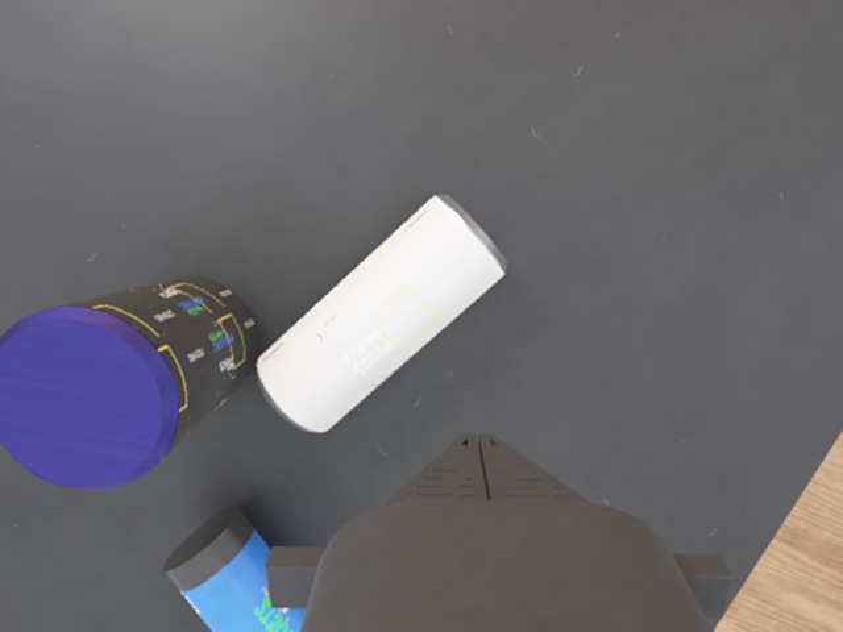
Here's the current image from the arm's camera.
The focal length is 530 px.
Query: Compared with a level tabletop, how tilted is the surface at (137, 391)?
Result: roughly 0 deg
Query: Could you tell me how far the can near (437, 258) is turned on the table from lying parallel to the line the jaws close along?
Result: roughly 42 deg
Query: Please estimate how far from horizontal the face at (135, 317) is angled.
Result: roughly 89 deg
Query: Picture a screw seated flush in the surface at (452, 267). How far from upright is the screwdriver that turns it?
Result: roughly 8 deg
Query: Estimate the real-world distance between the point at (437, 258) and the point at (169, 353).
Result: roughly 12 cm
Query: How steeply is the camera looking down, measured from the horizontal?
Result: roughly 80 deg
